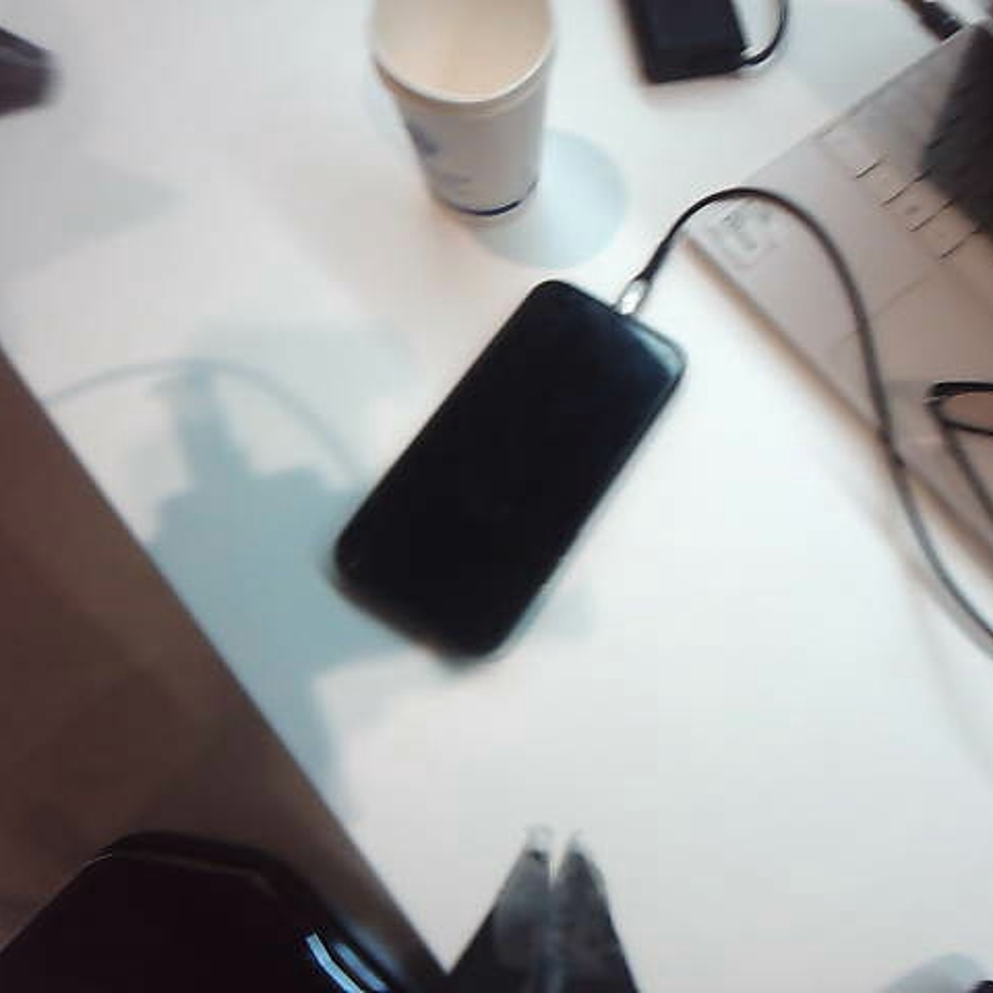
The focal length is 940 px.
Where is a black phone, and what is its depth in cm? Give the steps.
Pixel: (456, 538)
Edges: (399, 621), (615, 311)
Span in the image = sqrt((615 - 399)^2 + (621 - 311)^2) = 378 px
Real span ≈ 16.6 cm
Distance from the camera = focal length * real span / span in the image = 940 * 16.6 / 378 = 41.3 cm
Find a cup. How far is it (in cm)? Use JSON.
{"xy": [462, 63], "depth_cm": 39.0}
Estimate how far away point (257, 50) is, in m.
0.474
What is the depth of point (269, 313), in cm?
42.8
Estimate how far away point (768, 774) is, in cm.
37.4
